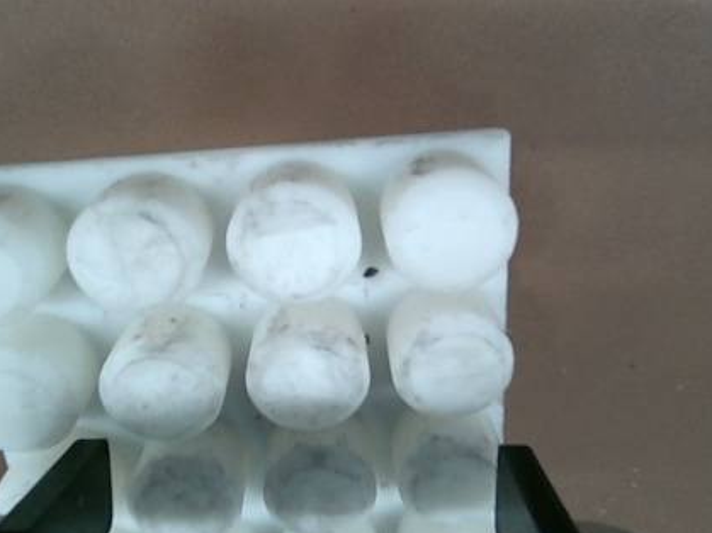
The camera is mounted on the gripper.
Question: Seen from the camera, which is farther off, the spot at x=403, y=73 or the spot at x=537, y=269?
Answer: the spot at x=537, y=269

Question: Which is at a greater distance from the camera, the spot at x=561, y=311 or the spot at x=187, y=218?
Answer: the spot at x=561, y=311

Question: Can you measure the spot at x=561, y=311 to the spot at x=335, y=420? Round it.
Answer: 6 cm

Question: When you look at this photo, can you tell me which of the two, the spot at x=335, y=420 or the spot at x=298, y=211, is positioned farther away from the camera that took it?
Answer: the spot at x=335, y=420

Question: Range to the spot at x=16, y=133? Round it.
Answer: 14 cm

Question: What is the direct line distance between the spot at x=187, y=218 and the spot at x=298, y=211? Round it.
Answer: 2 cm

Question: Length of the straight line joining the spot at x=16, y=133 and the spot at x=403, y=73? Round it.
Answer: 9 cm

